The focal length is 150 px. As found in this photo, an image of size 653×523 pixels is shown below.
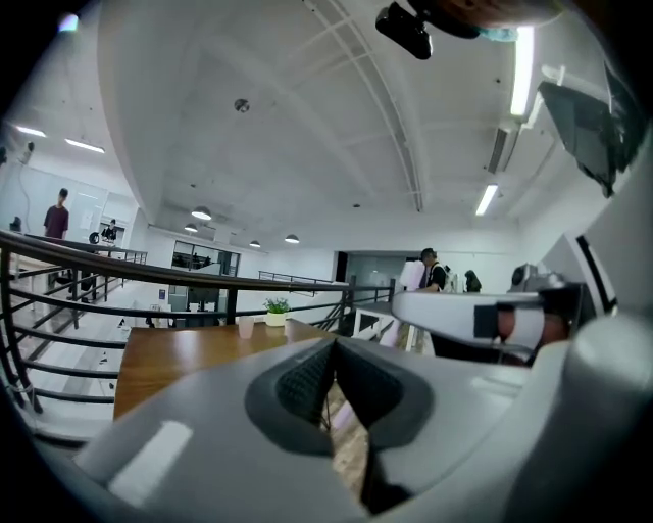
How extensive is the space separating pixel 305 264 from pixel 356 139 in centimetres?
481.3

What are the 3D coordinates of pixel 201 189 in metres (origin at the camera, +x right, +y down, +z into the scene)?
(-4.025, -2.261, 3.759)

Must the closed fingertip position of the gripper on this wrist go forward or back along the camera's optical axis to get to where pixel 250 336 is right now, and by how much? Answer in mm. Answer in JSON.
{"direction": "forward", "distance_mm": 588}

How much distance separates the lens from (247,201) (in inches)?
186.31

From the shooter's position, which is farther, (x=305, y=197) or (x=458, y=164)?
(x=305, y=197)

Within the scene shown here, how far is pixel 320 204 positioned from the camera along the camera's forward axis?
16.250 feet

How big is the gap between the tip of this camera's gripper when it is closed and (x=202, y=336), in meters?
0.844

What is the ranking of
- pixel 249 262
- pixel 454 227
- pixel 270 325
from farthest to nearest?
pixel 249 262
pixel 454 227
pixel 270 325

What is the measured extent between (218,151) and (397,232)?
5.308 metres

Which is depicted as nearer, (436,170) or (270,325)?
(270,325)

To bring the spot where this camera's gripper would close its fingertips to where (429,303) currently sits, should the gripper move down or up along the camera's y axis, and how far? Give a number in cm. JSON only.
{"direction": "up", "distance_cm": 2.6}

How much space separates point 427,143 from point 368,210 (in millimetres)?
3113

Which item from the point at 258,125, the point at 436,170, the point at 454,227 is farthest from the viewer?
the point at 454,227

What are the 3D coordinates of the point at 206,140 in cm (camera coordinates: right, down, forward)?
(-249.8, -246.0, 213.8)

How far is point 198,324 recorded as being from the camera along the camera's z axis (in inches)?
212.66

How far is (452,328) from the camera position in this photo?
0.237ft

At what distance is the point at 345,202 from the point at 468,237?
3883 millimetres

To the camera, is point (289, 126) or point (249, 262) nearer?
point (289, 126)

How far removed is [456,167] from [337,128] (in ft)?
8.098

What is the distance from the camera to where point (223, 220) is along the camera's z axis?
5776 mm

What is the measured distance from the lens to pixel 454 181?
2.714 metres

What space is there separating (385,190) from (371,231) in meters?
1.552

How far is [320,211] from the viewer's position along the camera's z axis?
5.459m

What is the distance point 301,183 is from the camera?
382.8 cm

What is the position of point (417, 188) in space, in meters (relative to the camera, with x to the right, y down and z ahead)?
(2.067, -1.709, 3.127)

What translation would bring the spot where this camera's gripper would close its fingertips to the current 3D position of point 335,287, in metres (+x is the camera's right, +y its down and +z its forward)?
(0.056, 0.245, 1.615)

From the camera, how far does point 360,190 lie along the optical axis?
3.943 metres
